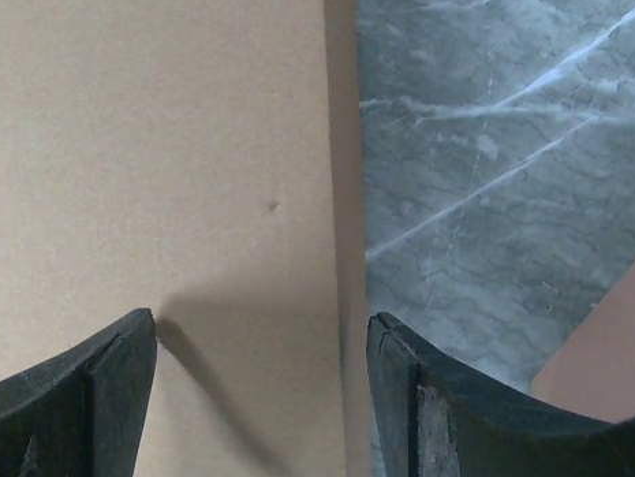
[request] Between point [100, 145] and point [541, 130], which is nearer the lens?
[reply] The nearer one is point [100, 145].
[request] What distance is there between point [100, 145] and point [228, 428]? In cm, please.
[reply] ~8.8 cm
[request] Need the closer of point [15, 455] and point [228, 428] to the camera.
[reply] Point [15, 455] is closer to the camera.
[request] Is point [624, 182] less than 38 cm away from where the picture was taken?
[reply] Yes
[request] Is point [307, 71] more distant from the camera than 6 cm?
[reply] Yes
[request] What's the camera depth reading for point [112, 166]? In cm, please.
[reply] Depth: 14.8 cm.
